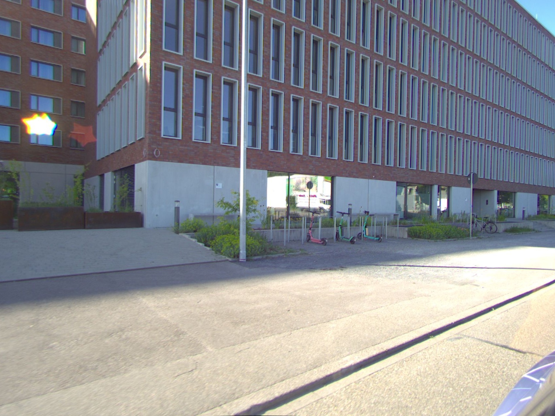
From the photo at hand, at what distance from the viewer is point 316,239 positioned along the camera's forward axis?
1286cm

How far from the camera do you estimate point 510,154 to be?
3478cm

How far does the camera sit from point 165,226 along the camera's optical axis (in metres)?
13.6

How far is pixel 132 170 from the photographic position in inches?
612

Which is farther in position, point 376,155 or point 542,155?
point 542,155

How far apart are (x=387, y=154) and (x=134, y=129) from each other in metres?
15.5

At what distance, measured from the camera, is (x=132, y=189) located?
15.4m

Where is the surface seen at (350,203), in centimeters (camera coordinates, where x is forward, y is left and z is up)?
(2065, -428, 28)

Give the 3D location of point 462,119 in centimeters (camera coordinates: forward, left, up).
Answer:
(2903, -1506, 698)

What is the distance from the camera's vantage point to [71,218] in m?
12.1

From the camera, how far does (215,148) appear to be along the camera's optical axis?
15.1 m

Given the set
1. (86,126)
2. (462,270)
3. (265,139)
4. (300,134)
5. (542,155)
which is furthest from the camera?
(542,155)

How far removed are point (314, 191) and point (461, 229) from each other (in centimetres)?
820

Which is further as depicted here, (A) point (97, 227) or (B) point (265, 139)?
(B) point (265, 139)

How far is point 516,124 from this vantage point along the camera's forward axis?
117ft

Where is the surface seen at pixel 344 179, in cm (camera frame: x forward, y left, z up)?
(2028, -388, 162)

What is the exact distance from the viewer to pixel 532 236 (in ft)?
64.2

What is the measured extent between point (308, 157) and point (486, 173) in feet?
69.6

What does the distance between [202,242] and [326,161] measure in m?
11.1

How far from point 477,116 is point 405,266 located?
27332 millimetres

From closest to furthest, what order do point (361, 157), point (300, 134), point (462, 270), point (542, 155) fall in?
1. point (462, 270)
2. point (300, 134)
3. point (361, 157)
4. point (542, 155)

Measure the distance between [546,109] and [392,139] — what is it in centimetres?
2908
